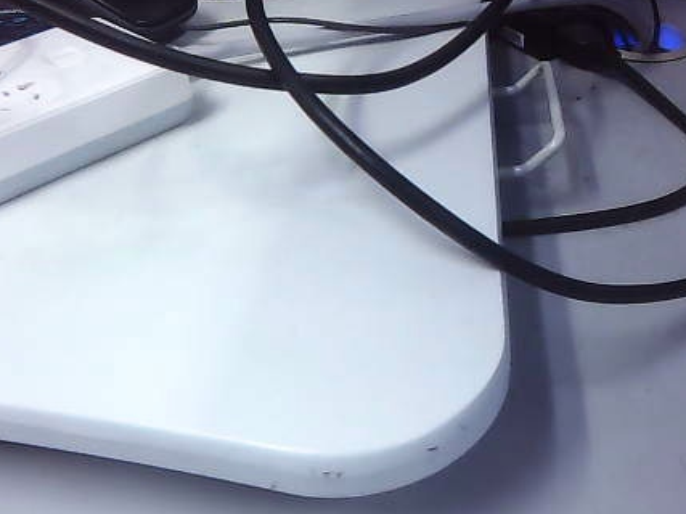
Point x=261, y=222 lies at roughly 26 centimetres from the camera.
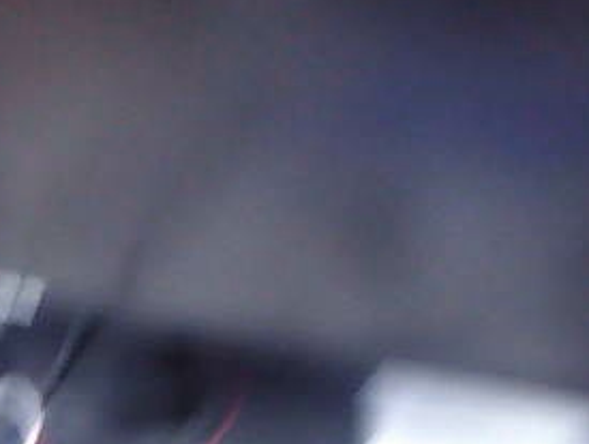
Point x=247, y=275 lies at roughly 39 centimetres from the camera.
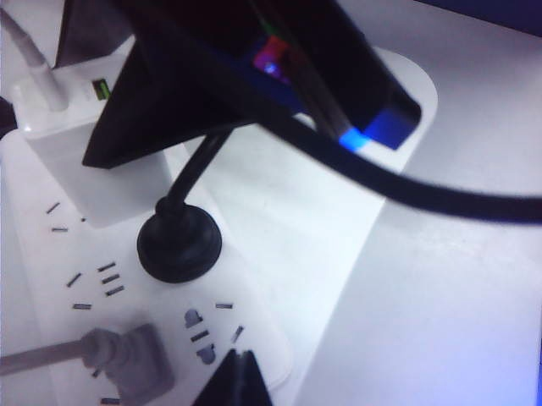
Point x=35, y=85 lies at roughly 14 centimetres from the camera.
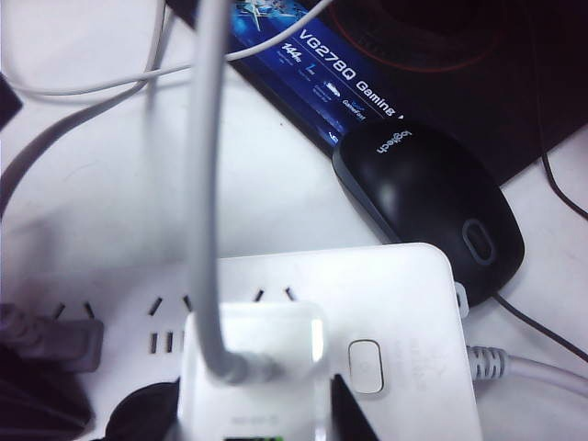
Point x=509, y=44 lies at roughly 29 centimetres from the camera.
